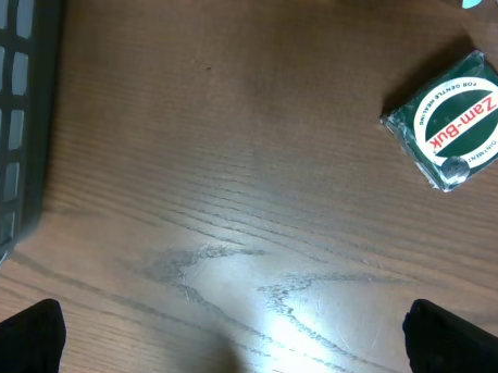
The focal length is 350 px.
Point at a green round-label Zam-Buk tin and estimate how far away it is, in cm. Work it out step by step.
Location: (461, 123)
Edges: (432, 84), (489, 164)
Apparent size = √((489 - 432)² + (164 - 84)²) = 98 px
True size ≈ 6.1 cm
Distance from the camera = focal length × true size / apparent size = 350 × 6.1 / 98 = 21.8 cm
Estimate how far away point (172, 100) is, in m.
0.268
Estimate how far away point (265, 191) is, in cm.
26.7
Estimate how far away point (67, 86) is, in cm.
28.0
